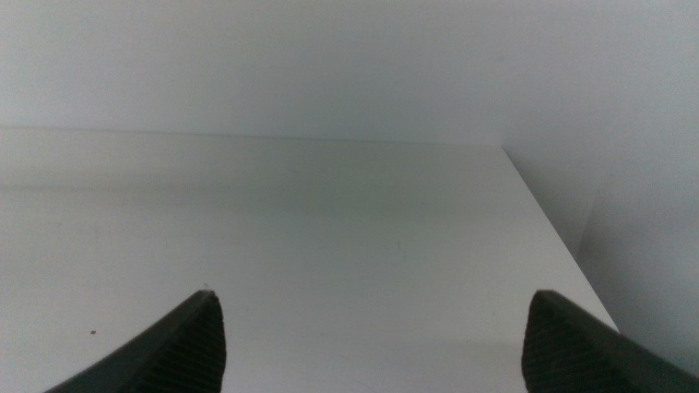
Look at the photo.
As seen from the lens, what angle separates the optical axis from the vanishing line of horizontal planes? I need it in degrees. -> 28
